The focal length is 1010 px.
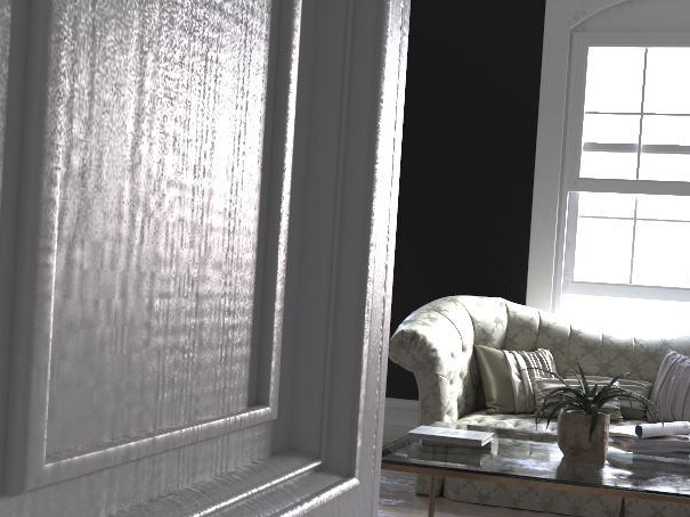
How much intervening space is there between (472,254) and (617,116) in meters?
1.41

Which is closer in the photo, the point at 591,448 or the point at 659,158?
the point at 591,448

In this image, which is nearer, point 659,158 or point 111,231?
point 111,231

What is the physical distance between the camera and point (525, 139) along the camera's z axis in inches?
283

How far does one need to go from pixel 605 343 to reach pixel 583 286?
0.72 meters

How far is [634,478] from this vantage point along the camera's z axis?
3.51 meters

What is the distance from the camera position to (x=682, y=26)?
675 cm

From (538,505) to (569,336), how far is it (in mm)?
1370

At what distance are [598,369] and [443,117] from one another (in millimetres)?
2258

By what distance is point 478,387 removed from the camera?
625cm

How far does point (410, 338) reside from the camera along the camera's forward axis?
570 centimetres

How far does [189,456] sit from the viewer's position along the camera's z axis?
71cm

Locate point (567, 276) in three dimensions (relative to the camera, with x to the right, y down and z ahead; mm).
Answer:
(1559, 122, 6991)

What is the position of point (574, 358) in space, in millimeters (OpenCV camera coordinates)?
(1455, 633, 6307)

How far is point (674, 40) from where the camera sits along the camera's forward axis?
22.1ft

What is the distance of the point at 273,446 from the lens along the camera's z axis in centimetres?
85

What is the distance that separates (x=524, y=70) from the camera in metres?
7.21

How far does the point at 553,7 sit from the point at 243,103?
663 centimetres

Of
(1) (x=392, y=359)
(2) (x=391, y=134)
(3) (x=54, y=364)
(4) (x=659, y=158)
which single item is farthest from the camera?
(4) (x=659, y=158)

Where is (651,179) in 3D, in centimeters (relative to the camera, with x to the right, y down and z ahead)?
(210, -55, 679)

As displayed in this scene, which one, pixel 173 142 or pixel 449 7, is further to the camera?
pixel 449 7

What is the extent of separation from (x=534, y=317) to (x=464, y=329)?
1.96 ft

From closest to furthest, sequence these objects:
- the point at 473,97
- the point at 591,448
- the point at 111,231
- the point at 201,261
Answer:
1. the point at 111,231
2. the point at 201,261
3. the point at 591,448
4. the point at 473,97
